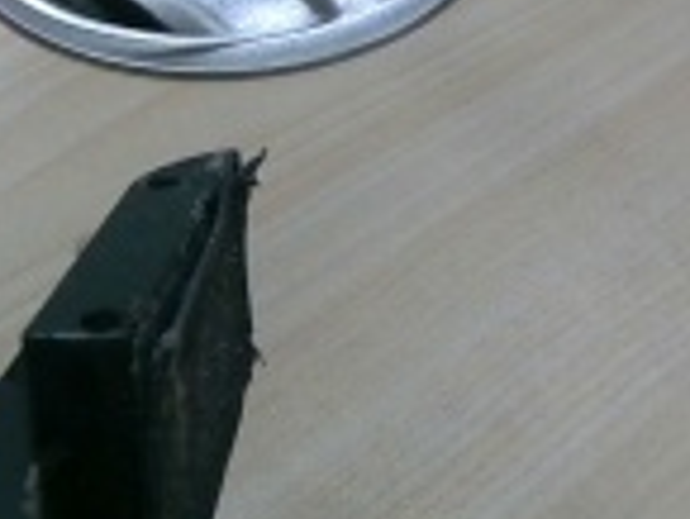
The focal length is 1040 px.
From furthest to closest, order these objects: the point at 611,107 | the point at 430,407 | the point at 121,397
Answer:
the point at 611,107 → the point at 430,407 → the point at 121,397

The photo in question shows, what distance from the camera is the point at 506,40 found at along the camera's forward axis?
0.764 feet

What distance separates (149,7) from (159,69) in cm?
1.8

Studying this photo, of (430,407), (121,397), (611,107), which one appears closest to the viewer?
(121,397)

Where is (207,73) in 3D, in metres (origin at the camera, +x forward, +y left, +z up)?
(0.225, 0.030, 0.041)

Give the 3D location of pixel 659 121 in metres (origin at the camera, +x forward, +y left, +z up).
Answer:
(0.218, -0.068, 0.030)

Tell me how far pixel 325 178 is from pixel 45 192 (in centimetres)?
5.6

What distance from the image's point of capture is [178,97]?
223 millimetres

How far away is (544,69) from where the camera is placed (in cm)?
22.8

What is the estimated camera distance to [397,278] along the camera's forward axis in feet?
0.65

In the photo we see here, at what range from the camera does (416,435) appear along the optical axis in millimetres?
179

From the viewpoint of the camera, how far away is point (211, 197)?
0.09 m

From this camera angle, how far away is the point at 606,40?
0.764 feet

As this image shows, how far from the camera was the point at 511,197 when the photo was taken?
0.21 metres

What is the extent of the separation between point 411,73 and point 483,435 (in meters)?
0.09

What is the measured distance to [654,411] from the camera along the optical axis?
0.594 ft

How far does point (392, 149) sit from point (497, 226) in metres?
0.03

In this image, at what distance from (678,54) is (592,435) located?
99 mm

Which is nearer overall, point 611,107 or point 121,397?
point 121,397

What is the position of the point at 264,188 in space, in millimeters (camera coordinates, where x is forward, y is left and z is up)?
(209, 16, 15)

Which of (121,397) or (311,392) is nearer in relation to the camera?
(121,397)

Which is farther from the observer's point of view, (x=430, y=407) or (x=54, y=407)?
(x=430, y=407)
